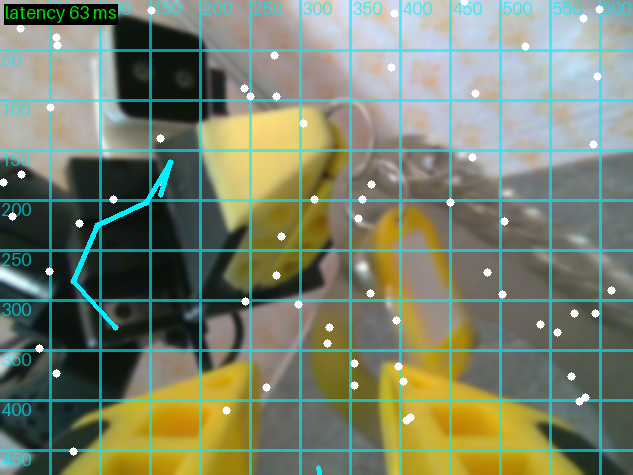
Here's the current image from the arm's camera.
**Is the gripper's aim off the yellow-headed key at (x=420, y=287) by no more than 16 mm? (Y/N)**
N

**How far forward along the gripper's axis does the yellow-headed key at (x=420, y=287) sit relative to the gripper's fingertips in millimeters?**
17

